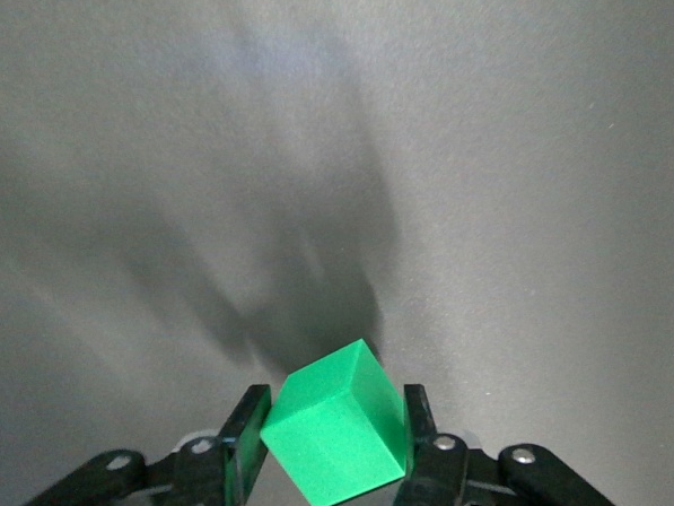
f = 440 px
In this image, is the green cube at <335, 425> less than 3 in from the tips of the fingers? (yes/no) Yes.
